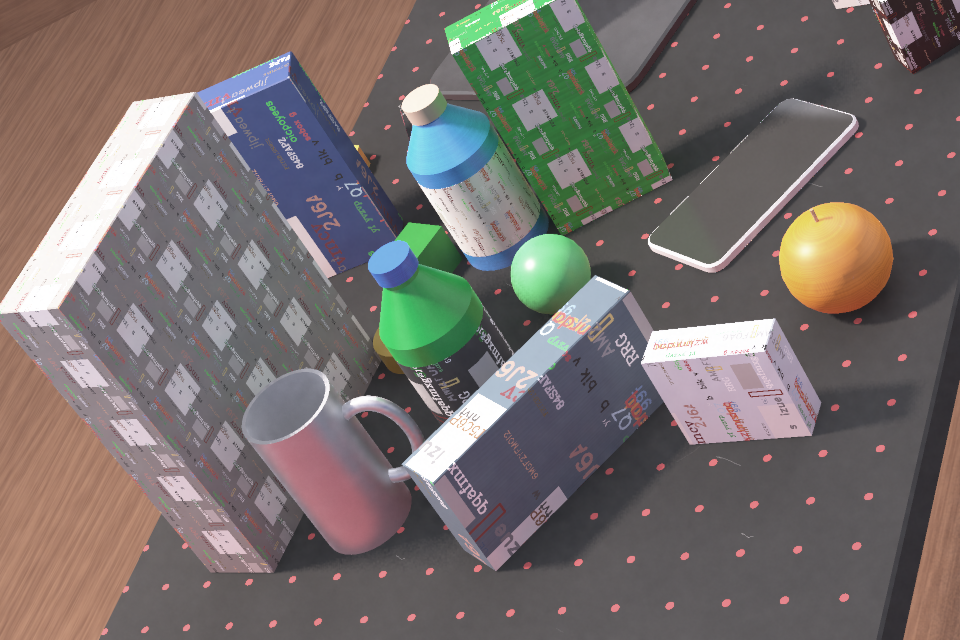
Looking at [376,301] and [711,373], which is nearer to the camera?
[711,373]

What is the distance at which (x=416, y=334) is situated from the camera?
1423mm

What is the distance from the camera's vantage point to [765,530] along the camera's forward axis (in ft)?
4.373

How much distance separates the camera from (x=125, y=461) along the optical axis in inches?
58.22

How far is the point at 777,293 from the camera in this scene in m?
1.482

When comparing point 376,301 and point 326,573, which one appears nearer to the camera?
point 326,573

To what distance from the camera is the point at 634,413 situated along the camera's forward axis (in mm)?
1445

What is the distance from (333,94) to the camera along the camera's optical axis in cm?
363.3

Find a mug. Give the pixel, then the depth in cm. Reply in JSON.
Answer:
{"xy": [332, 458], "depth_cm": 144.3}

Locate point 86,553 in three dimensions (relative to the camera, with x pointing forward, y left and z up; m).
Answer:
(3.051, 0.542, -0.321)

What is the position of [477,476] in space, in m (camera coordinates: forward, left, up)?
(1.385, 0.002, -0.098)

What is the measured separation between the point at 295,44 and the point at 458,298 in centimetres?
245.1

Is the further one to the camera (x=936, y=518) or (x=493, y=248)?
(x=936, y=518)

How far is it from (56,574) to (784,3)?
166.8 cm

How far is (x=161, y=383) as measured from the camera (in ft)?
4.722

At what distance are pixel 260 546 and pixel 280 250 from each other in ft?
0.678

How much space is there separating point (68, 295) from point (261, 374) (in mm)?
189

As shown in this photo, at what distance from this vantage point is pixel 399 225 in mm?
1742
